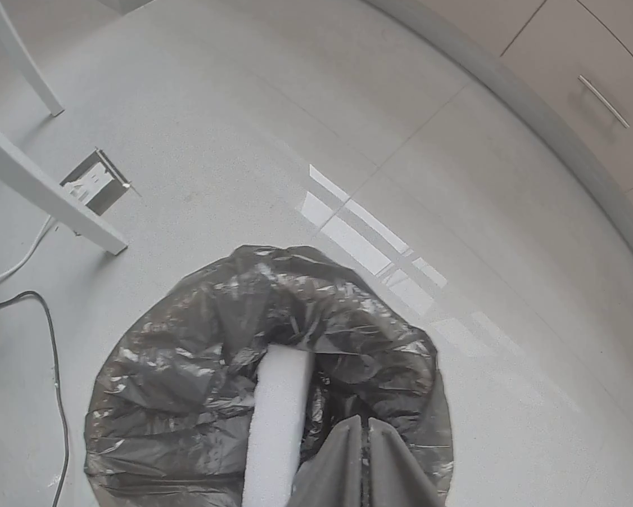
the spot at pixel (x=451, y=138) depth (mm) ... 555
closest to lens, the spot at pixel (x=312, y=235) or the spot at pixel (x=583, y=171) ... spot at pixel (x=312, y=235)
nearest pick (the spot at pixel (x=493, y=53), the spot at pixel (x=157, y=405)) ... spot at pixel (x=157, y=405)
